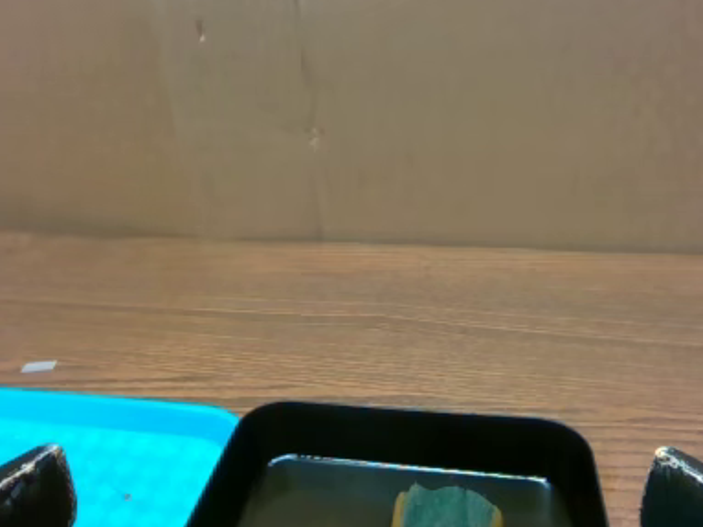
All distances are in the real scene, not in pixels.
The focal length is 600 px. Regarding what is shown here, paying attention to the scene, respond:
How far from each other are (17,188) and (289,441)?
57.4cm

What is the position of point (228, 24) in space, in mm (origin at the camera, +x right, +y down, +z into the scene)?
(-119, -232, 576)

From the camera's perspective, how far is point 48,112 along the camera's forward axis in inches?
26.38

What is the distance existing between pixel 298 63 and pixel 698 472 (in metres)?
0.56

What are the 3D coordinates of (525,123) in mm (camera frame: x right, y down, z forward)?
(165, -132, 562)

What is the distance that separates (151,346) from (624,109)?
1.523ft

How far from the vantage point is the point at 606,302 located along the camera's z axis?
50.7 centimetres

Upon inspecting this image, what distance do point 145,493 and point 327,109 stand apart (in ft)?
1.30

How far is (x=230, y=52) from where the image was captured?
58.9cm

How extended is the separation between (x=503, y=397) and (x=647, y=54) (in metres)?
0.33

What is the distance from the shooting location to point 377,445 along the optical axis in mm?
338

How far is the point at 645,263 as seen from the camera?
1.862 feet

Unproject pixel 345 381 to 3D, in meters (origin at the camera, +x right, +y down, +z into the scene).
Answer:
(-0.004, 0.084, 0.429)

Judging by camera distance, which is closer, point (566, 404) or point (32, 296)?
point (566, 404)

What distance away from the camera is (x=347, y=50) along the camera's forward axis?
1.854ft

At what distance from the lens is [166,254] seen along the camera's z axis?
0.66 m

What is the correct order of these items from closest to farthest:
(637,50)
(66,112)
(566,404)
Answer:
(566,404) < (637,50) < (66,112)

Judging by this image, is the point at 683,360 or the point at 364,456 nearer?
the point at 364,456

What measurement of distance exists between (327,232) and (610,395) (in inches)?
13.94

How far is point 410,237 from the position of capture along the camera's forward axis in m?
0.64

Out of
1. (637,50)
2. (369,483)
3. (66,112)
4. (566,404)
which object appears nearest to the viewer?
(369,483)

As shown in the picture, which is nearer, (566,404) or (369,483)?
(369,483)

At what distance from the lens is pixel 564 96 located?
0.54 meters
